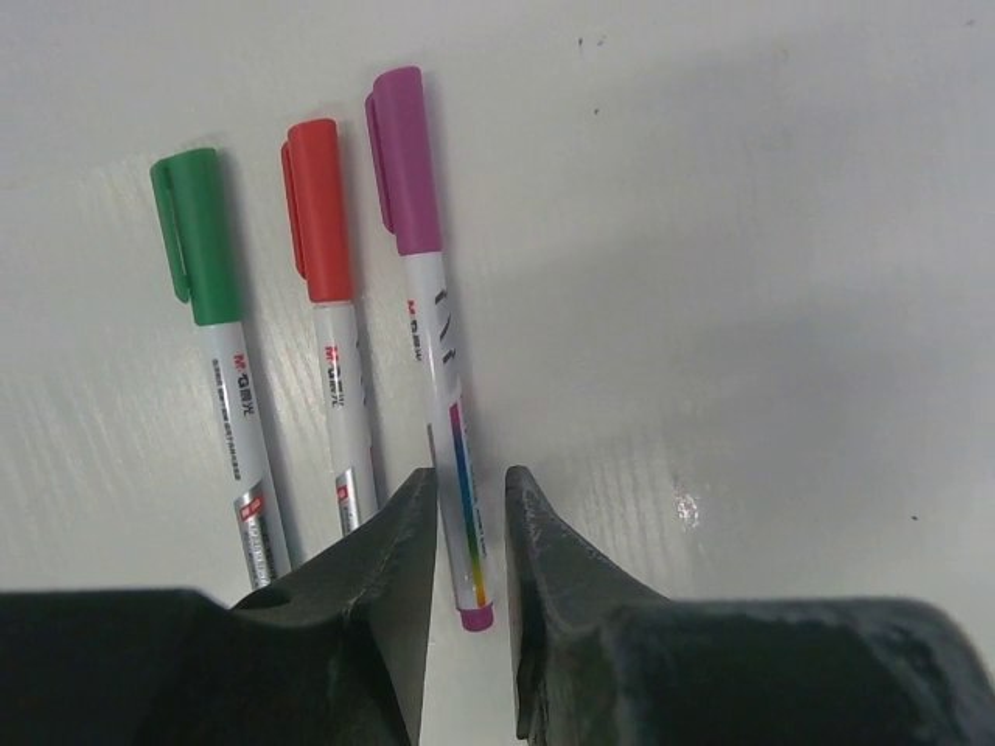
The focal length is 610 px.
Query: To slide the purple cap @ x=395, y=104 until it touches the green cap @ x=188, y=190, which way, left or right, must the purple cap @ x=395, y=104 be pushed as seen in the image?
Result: left
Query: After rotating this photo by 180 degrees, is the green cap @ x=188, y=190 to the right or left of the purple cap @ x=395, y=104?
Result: right
